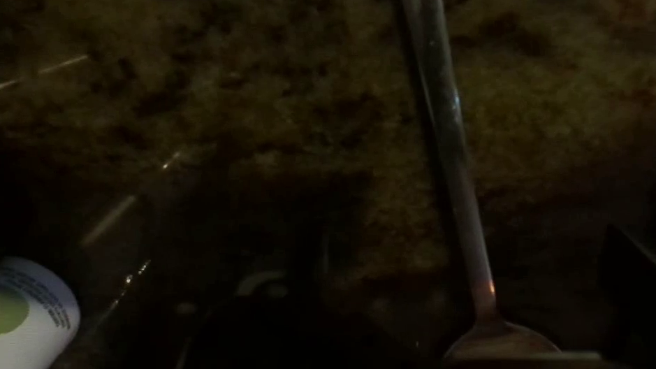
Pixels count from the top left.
Operator: Check whether the surface at [639, 16] lies at a greater depth than the surface at [601, 316]. Return a boolean.
Robot: false
Operator: How much distance lies between the surface at [498, 177] and the metal spoon at [448, 115], point to point? Measure in centimetres. Use a full sentence.
Robot: The real-world distance between the surface at [498, 177] and the metal spoon at [448, 115] is approximately 3.3 cm.
Operator: From the surface at [531, 286], how far is the surface at [283, 139]? Measure in centimetres. Use a full sentence.
Robot: The 3D distance between the surface at [531, 286] and the surface at [283, 139] comes to 12.1 cm.
